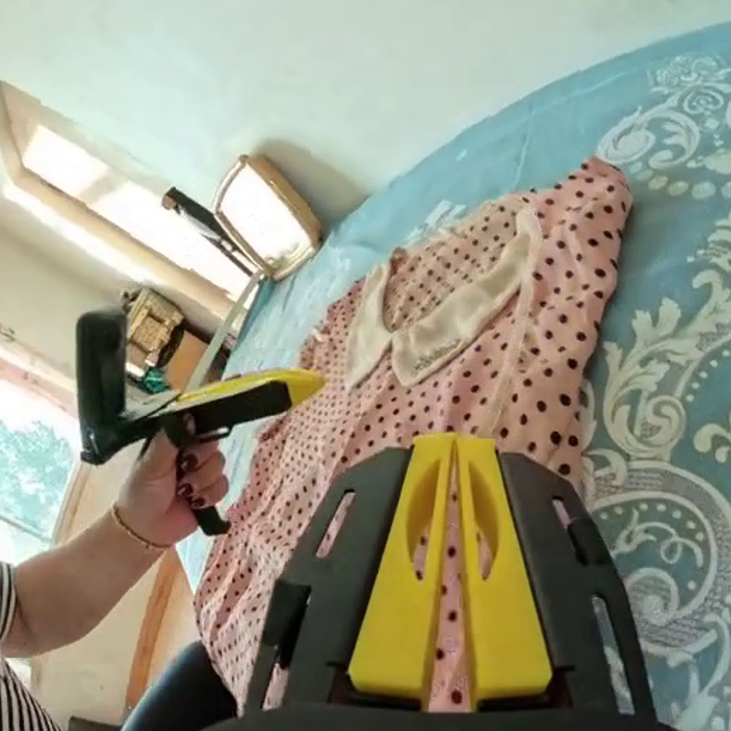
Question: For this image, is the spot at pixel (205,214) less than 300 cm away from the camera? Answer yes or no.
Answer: yes

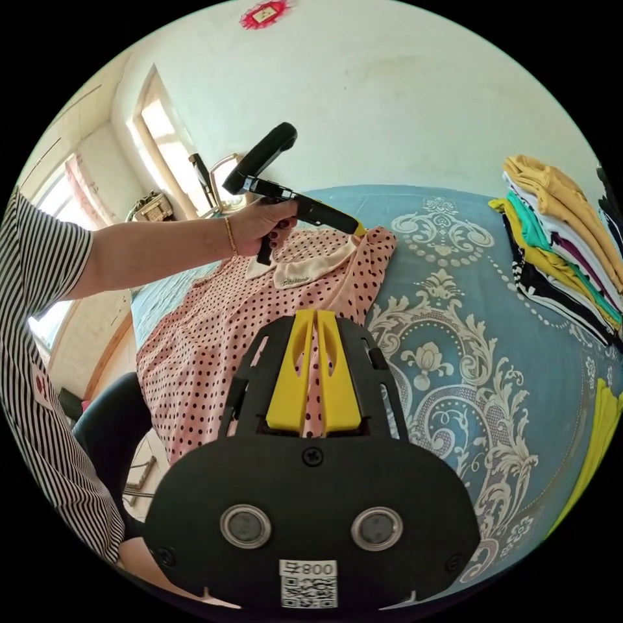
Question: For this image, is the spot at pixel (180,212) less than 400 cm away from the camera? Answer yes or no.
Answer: yes

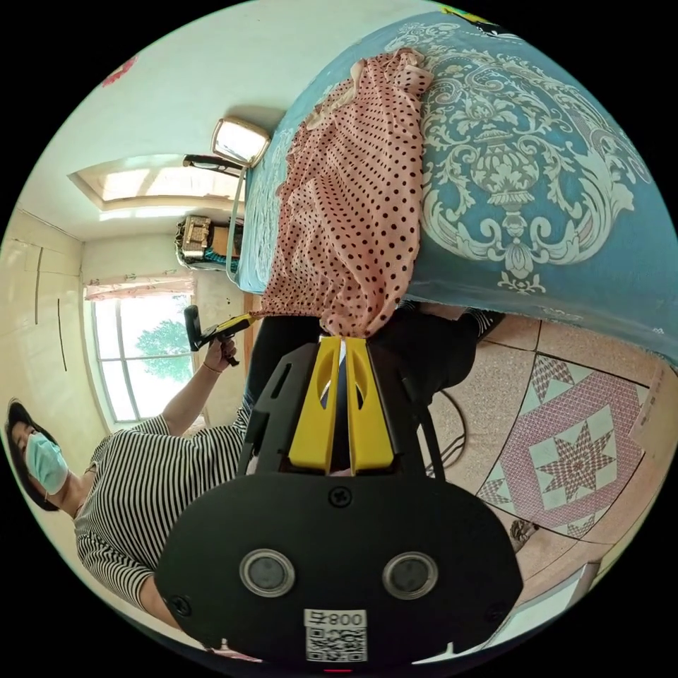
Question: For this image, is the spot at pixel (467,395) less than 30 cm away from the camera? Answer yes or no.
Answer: no

